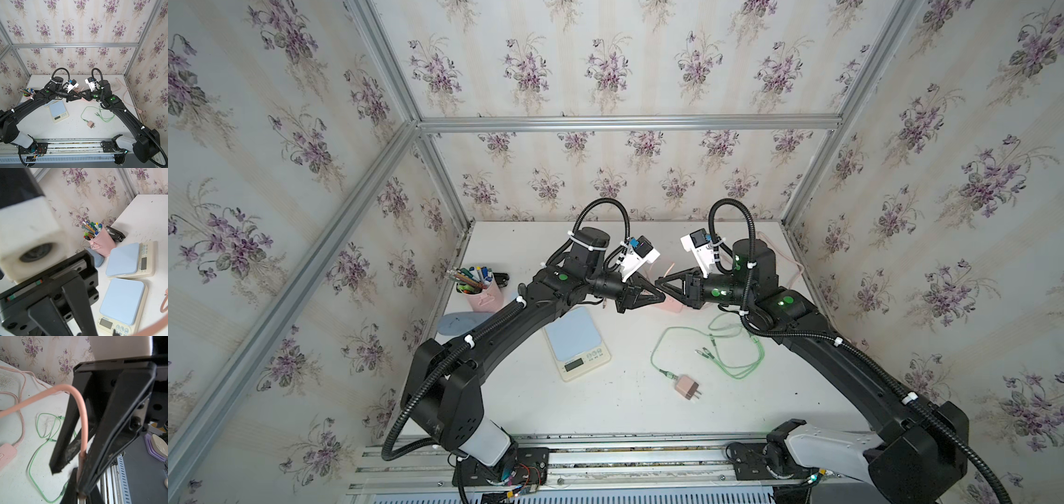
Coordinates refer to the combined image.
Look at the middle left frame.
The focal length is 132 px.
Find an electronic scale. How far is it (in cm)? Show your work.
Pixel: (123, 301)
Opposite edges: (102, 303), (141, 313)
Apparent span = √((141 - 102)² + (313 - 303)²) = 40 px
Real span ≈ 12.7 cm
Distance = focal length · real span / apparent span = 132 · 12.7 / 40 = 41.9 cm
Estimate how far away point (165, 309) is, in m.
0.330
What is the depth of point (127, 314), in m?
0.370
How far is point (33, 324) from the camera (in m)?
0.121
